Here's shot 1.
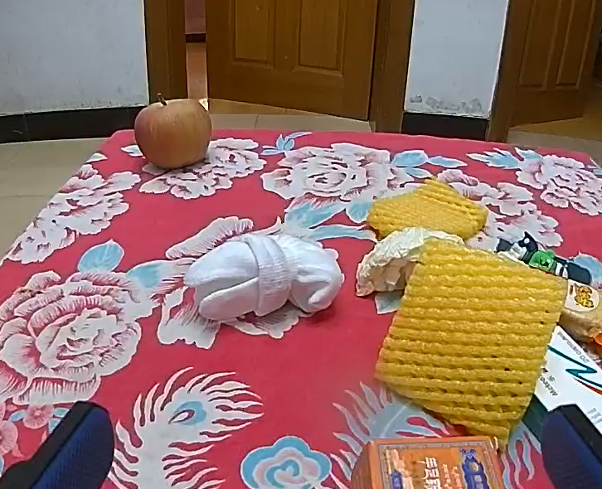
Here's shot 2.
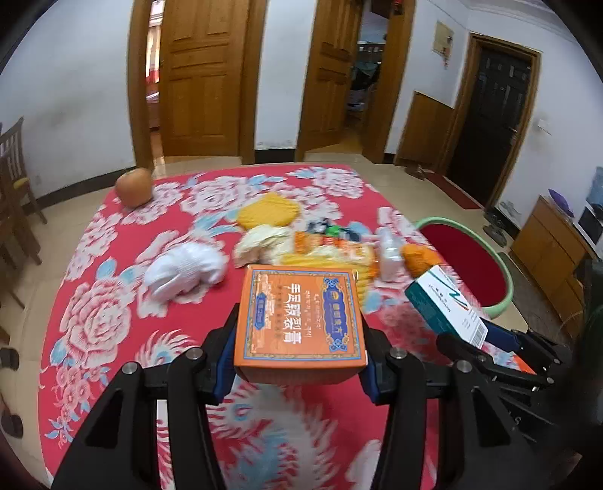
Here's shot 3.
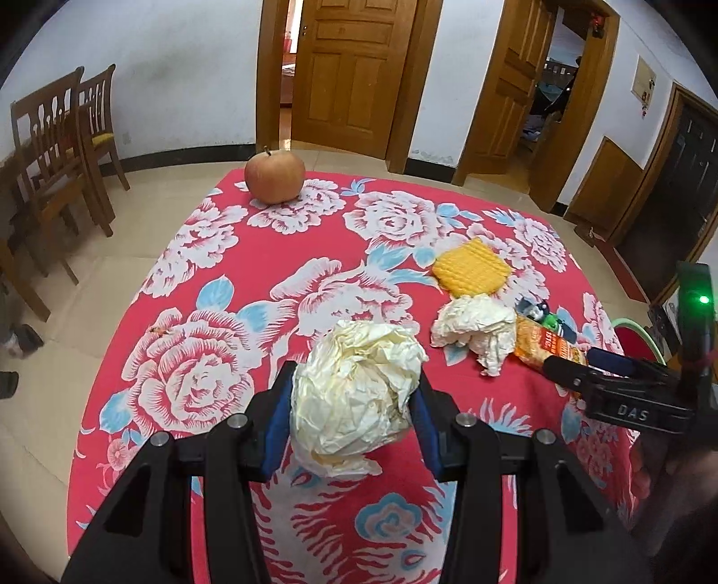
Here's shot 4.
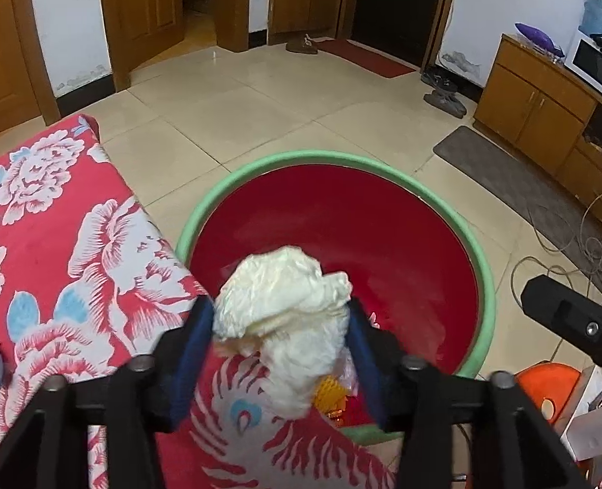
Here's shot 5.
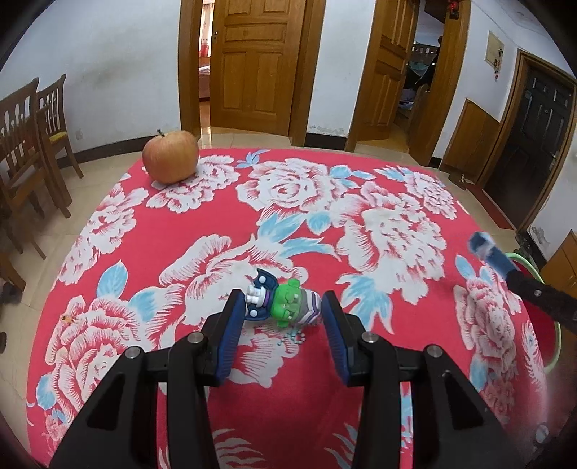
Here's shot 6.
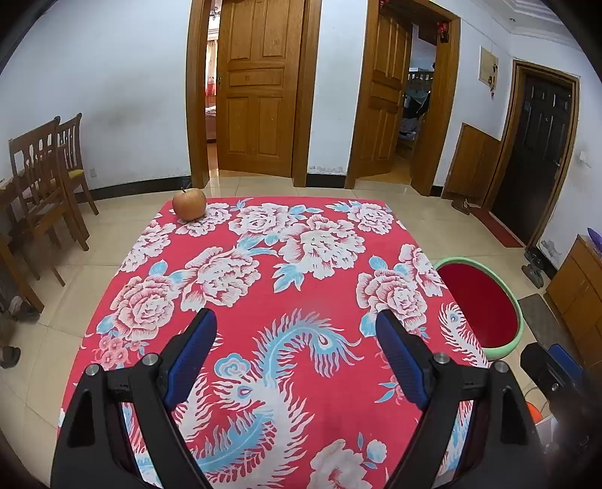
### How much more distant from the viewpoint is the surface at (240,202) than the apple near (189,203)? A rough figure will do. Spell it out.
Ten centimetres

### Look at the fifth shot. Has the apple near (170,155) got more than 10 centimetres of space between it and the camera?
Yes

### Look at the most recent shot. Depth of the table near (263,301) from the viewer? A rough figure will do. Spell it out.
Twenty-nine centimetres

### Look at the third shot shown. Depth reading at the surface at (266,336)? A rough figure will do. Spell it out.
Nineteen centimetres

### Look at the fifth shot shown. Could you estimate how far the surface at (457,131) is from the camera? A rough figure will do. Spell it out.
One hundred fifty-four centimetres

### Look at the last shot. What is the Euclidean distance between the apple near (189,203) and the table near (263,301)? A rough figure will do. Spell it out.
Twenty-five centimetres

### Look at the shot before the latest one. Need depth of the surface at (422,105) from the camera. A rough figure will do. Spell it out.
One hundred eighty-three centimetres

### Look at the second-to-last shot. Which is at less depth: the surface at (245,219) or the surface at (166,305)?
The surface at (166,305)

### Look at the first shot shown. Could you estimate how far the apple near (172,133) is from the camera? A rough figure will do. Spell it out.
Forty-three centimetres

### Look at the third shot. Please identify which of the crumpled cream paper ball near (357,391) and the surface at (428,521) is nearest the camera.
The crumpled cream paper ball near (357,391)

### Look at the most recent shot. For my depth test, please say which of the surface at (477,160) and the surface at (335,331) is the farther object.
The surface at (477,160)

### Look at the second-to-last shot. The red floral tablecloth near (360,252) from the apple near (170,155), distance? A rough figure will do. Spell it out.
Twenty-two centimetres

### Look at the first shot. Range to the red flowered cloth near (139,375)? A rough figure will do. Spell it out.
Twenty-five centimetres

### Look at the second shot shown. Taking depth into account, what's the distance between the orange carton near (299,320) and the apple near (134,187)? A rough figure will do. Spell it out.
Thirty-six centimetres

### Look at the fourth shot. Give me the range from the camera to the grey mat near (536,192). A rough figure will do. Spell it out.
One hundred twenty-four centimetres

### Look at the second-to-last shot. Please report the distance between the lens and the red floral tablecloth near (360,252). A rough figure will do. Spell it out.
Nineteen centimetres

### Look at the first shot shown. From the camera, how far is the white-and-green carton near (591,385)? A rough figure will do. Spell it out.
Twenty-two centimetres

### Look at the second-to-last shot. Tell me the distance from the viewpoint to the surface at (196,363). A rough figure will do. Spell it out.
Six centimetres

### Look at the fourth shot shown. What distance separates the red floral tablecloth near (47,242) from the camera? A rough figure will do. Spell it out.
Seventeen centimetres

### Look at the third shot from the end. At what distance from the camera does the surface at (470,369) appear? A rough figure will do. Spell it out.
Seventeen centimetres

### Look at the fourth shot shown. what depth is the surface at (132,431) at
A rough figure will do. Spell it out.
Five centimetres

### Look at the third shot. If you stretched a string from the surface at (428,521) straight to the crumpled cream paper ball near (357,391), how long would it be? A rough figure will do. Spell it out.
Eleven centimetres

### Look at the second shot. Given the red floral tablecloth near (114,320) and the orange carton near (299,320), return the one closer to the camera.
The orange carton

